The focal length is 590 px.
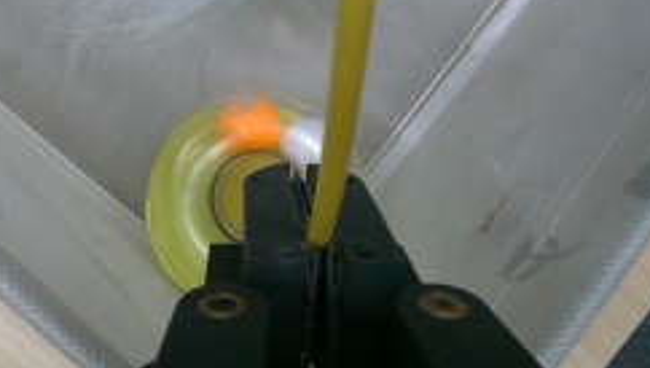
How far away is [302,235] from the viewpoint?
3.57 inches

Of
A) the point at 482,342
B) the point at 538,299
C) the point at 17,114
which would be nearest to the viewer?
the point at 482,342

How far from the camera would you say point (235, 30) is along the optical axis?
0.294 meters

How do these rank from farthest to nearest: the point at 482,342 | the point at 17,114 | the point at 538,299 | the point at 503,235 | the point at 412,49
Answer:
the point at 412,49 > the point at 17,114 > the point at 503,235 > the point at 538,299 > the point at 482,342

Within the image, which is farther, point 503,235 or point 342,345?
point 503,235

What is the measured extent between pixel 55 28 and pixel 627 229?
26.7 cm

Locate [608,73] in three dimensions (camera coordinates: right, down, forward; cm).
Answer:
(7.6, -3.0, 17.0)

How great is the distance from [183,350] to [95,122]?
24.6 cm

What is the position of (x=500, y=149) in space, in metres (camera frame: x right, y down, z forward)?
(0.057, -0.012, 0.202)

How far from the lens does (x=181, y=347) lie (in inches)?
2.56

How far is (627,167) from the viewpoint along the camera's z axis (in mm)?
131

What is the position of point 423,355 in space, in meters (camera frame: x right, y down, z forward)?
(0.011, 0.019, 0.067)

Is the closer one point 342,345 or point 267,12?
point 342,345

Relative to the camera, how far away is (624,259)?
0.115 meters

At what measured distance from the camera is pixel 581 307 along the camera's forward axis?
115 mm

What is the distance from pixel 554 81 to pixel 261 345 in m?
0.165

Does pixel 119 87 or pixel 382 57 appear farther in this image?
pixel 382 57

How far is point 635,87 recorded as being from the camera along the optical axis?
0.500 feet

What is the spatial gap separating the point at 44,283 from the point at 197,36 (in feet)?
0.685

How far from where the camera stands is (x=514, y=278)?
5.50 inches

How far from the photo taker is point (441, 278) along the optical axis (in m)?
0.173

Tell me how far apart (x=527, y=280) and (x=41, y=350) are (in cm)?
24.7
